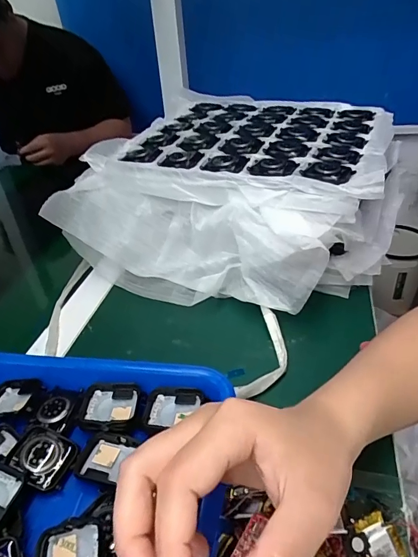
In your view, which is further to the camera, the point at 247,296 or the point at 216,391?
the point at 247,296

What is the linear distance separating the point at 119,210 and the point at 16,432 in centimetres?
25.0

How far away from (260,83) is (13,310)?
5.566 feet

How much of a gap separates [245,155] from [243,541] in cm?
35.0

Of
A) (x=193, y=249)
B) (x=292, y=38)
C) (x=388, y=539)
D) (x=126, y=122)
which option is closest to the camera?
(x=388, y=539)

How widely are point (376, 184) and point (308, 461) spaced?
0.860 ft

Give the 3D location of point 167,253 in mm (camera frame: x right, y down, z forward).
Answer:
(-46, -28, 447)

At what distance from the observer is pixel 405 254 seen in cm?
109.0

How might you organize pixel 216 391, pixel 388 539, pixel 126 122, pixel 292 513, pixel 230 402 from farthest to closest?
pixel 126 122 > pixel 216 391 > pixel 388 539 > pixel 230 402 > pixel 292 513

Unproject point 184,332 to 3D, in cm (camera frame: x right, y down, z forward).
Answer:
(-2.5, 5.4, 40.9)

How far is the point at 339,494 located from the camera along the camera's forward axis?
0.177 m

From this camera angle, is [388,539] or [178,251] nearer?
[388,539]

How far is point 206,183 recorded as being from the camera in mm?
417

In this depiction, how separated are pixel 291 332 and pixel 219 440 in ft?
0.752

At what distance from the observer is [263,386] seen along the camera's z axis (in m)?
0.338

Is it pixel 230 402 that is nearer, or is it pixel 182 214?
pixel 230 402

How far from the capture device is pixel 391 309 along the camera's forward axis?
1.223m

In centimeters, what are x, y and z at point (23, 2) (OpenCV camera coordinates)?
(-58.7, -87.3, 127.7)

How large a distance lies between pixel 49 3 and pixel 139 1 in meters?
0.793

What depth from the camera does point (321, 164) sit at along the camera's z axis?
0.394 meters

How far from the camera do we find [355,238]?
0.394m

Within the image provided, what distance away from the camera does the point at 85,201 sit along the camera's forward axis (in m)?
0.468

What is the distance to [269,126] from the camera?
48.9cm
